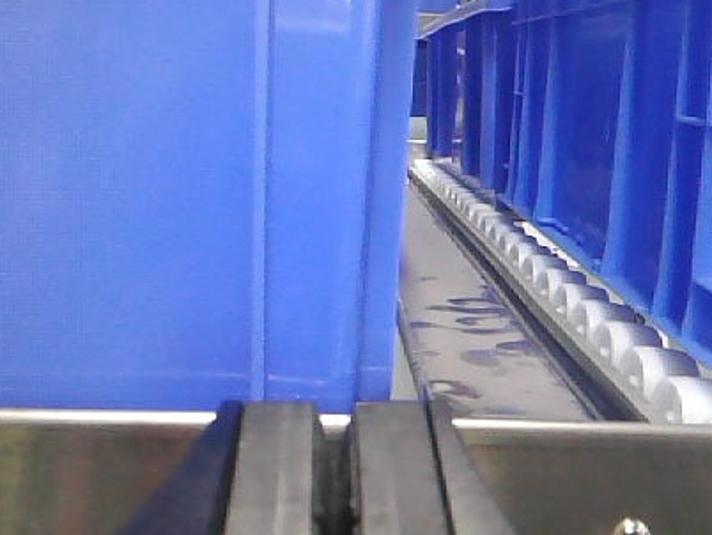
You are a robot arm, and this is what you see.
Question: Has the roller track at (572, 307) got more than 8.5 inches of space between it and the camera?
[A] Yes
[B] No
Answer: [A]

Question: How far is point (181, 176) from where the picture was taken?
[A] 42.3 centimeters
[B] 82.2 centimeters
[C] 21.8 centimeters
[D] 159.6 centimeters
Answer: [C]

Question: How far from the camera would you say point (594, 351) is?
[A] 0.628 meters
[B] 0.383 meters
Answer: [B]

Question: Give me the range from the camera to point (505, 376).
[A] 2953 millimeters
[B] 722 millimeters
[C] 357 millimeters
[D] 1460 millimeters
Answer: [C]

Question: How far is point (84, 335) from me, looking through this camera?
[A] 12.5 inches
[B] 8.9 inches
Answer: [B]

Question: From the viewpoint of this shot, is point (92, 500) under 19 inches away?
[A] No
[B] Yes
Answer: [B]

